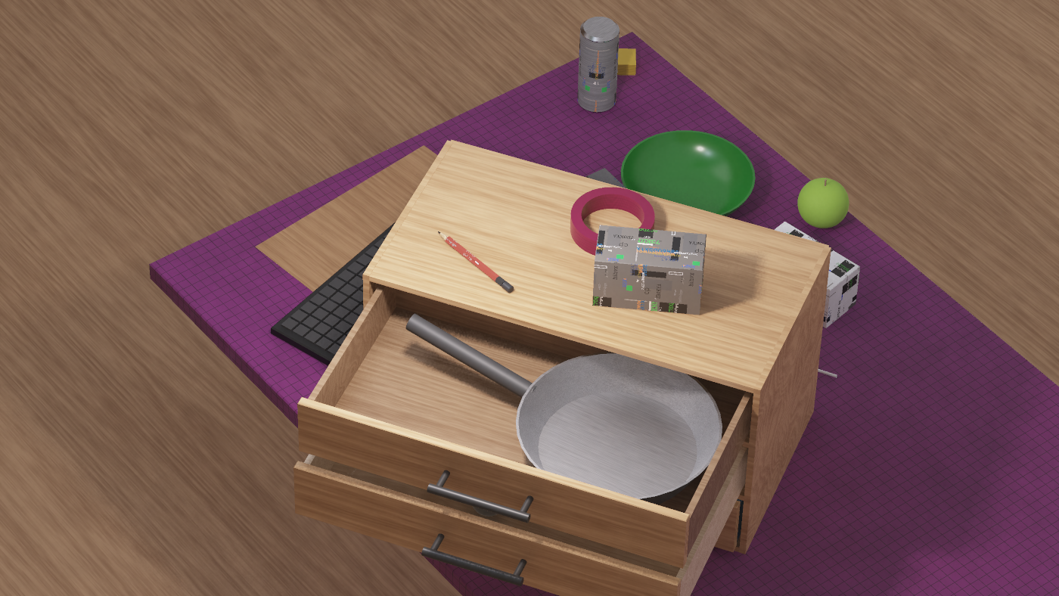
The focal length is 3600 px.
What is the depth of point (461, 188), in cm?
440.5
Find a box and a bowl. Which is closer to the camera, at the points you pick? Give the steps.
Box: at (649, 269), depth ≈ 421.1 cm
Bowl: at (690, 171), depth ≈ 485.3 cm
Compare the depths: 421.1 < 485.3
Answer: box
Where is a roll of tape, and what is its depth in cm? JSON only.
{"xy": [604, 202], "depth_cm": 437.6}
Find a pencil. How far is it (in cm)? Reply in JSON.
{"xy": [477, 263], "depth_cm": 429.8}
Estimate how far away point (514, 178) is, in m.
4.421
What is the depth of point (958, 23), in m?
6.092
